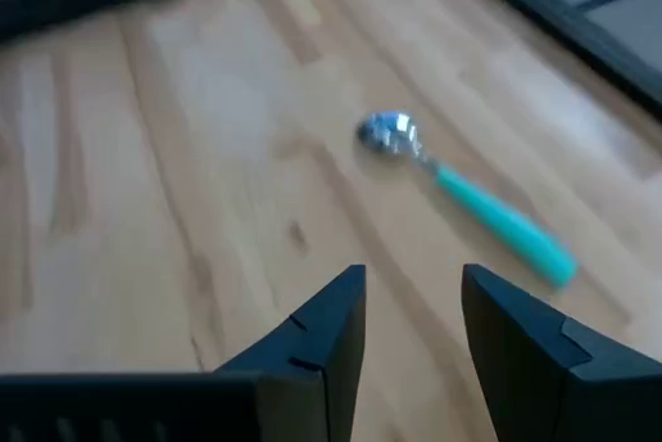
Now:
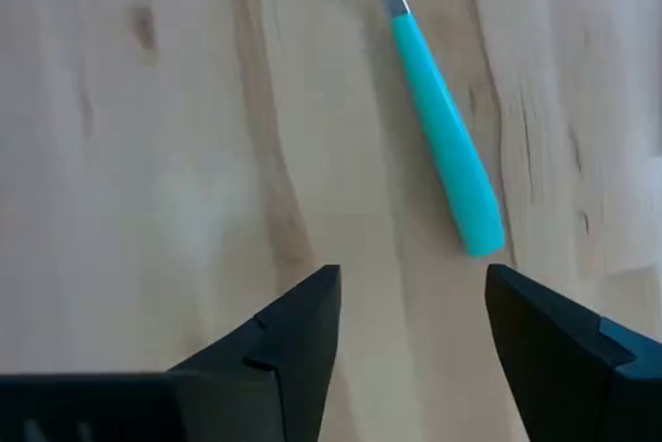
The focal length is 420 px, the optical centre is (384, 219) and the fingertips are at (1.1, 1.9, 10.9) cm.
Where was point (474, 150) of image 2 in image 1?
[523, 220]
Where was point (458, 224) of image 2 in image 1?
[536, 268]
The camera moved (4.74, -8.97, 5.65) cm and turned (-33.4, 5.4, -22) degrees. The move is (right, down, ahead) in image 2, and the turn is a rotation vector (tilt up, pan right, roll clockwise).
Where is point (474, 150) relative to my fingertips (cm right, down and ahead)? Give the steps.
Match in image 1: (523, 220)
Lens distortion: small
Corrected for the turn = (523, 220) rotated by (33.4, -5.4, 22) degrees = (536, 12)
Shift in y = 12 - 150 = -138 px
Pixels from centre = 12 - 219 = -207 px
Depth = (focal length · move down - pixels from centre · move ahead) / shift = (420 · (-8.97) - (-207) · 5.65) / (-138) = (-3767.4 - (-1169.55)) / (-138) = -2597.85 / (-138) = 18.8 cm
Right of the camera = (x - centre x) · depth / focal length = (474 - 384) · 18.8 / 420 = 4.0 cm
Down from the camera = (y - centre y) · depth / focal length = (150 - 219) · 18.8 / 420 = -3.1 cm
From the fingertips = (right, down, depth) - fingertips = (4.0, -3.1, 18.8) - (1.1, 1.9, 10.9) = (2.9, -5.0, 7.9) cm
Between the fingers? no
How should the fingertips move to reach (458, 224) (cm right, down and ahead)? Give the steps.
Match in image 1: (536, 268)
Lens distortion: small
Corrected for the turn = (536, 268) rotated by (33.4, -5.4, 22) degrees = (520, 68)
Shift in y = 68 - 224 = -156 px
Pixels from centre = 68 - 219 = -151 px
Depth = (focal length · move down - pixels from centre · move ahead) / shift = (420 · (-8.97) - (-151) · 5.65) / (-156) = (-3767.4 - (-853.15)) / (-156) = -2914.25 / (-156) = 18.7 cm
Right of the camera = (x - centre x) · depth / focal length = (458 - 384) · 18.7 / 420 = 3.3 cm
Down from the camera = (y - centre y) · depth / focal length = (224 - 219) · 18.7 / 420 = 0.2 cm
From the fingertips = (right, down, depth) - fingertips = (3.3, 0.2, 18.7) - (1.1, 1.9, 10.9) = (2.2, -1.7, 7.8) cm
Between the fingers? no
